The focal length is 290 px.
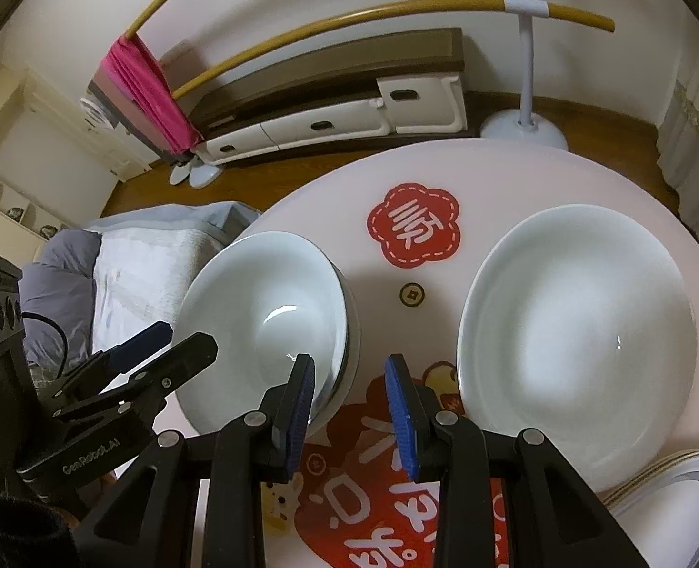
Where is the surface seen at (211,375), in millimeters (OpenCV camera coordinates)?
(-84, 56, 159)

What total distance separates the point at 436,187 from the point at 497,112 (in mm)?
1214

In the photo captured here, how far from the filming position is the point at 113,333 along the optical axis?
73.3 centimetres

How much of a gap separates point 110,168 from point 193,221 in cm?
312.3

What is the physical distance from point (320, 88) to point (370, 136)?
30.4 centimetres

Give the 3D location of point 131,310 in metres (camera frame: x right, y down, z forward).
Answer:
(-0.673, 0.079, 0.724)

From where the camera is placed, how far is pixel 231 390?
15.9cm

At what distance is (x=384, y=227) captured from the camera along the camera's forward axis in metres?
0.22

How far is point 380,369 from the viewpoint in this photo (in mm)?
187

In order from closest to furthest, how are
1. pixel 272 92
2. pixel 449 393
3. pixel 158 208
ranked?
1. pixel 449 393
2. pixel 158 208
3. pixel 272 92

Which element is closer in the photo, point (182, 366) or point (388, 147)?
point (182, 366)

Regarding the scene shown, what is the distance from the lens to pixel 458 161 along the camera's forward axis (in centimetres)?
21.0

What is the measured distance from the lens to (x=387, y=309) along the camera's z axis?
19.7 cm

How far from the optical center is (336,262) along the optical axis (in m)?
0.23

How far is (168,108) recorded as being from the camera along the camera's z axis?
111.0 centimetres

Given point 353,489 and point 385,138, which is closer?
point 353,489

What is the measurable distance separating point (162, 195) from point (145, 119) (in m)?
0.87

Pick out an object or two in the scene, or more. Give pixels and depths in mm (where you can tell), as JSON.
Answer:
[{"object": "larger bowl", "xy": [577, 317]}, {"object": "round pink tabletop", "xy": [306, 203], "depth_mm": 260}]
